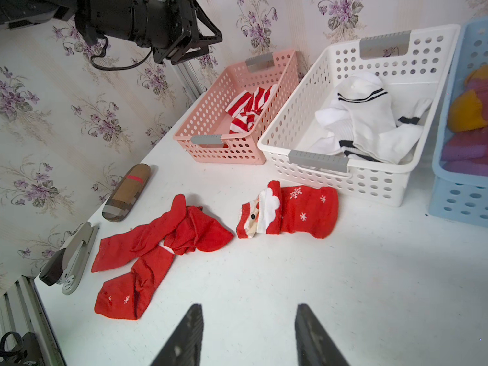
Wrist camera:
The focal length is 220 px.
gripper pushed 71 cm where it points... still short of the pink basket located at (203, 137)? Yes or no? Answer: No.
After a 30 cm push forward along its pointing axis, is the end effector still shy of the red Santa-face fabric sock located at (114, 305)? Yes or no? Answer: No.
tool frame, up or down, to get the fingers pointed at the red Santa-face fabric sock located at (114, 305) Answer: down
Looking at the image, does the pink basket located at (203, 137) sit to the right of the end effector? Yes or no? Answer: No.
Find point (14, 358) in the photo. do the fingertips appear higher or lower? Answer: Higher.
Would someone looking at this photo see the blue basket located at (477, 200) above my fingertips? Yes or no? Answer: Yes.
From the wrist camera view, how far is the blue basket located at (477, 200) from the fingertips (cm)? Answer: 25.8
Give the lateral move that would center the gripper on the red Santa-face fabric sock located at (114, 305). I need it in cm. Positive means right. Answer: -22.0
